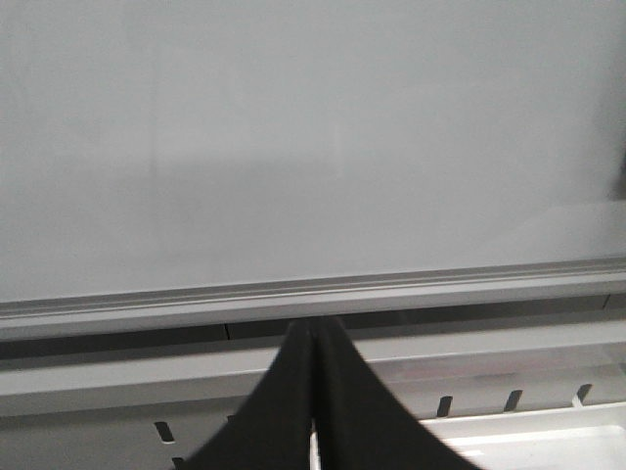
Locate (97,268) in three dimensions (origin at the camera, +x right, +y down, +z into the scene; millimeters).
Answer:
(-125, 25, 274)

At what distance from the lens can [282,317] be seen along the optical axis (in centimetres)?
27.4

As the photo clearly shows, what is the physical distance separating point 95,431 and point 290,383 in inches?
10.21

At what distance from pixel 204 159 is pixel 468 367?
194 millimetres

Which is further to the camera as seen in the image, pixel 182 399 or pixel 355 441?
pixel 182 399

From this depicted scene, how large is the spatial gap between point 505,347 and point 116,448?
0.247 metres

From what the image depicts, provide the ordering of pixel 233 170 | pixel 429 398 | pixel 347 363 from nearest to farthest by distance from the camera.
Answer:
pixel 347 363 → pixel 233 170 → pixel 429 398

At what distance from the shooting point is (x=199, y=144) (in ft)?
0.747

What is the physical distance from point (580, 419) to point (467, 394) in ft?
0.232

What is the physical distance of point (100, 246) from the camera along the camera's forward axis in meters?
0.263

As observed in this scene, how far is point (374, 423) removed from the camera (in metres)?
0.071

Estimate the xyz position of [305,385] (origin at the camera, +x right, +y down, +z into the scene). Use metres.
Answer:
(-0.002, 0.028, 0.084)

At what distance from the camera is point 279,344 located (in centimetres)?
27.2

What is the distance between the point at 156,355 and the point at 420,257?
165mm

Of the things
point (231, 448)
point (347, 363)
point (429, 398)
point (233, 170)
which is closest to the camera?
point (231, 448)

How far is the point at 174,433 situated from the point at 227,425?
10.30 inches

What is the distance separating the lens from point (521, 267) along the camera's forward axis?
0.287 m

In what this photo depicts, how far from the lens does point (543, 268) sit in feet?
0.947

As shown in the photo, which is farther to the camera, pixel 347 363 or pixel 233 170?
pixel 233 170

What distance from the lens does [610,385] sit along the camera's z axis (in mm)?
317

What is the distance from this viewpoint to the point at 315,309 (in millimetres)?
271

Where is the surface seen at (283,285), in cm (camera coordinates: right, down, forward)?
(-1.9, 3.5, 27.6)

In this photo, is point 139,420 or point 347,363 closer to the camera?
point 347,363
